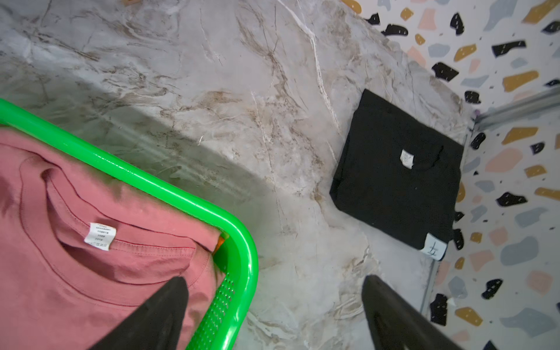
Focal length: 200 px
### How far to the left or right of where the gripper is pointing is the black folded t-shirt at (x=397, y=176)? Roughly is fine.
23 cm right

### What is the forward (approach-axis) distance from the jaw tips to the black folded t-shirt? Roughly is fine.
27 cm

